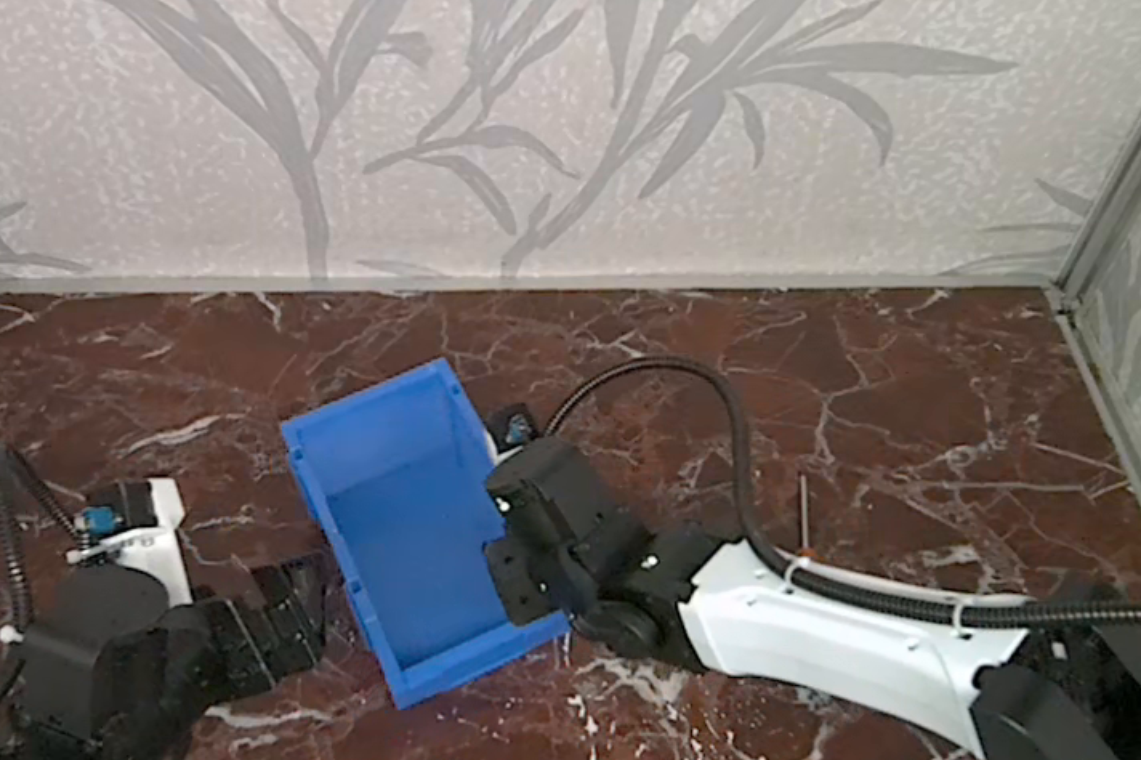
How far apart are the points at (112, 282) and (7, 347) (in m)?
0.14
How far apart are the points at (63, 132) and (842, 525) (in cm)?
81.2
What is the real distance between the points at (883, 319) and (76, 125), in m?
0.83
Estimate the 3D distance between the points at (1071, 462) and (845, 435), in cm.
20.7
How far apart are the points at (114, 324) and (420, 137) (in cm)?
37.0
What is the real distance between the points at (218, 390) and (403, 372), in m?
0.23
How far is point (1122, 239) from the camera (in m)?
1.19
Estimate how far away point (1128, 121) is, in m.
1.13
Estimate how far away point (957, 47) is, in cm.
107.5
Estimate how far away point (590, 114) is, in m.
1.13
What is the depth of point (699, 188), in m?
1.19
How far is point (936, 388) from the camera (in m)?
1.17
